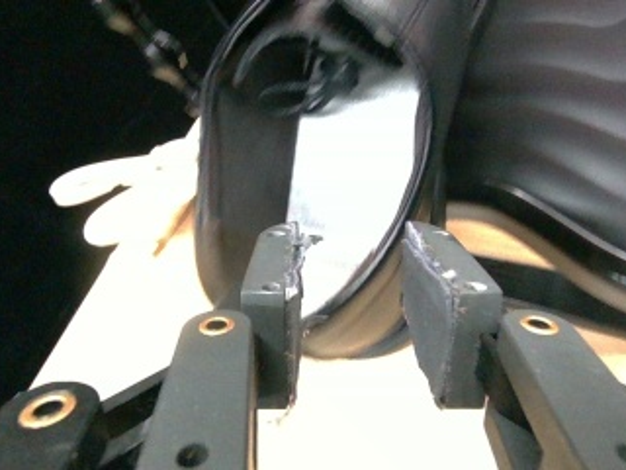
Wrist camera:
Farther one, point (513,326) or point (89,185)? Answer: Point (89,185), by depth.
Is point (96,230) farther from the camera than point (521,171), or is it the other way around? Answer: It's point (96,230).
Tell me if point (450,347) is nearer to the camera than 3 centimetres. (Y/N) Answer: N.
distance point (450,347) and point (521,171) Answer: About 15.4 centimetres, straight-line.
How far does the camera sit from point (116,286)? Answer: Depth: 44.9 centimetres.
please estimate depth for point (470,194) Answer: Roughly 20.4 centimetres.
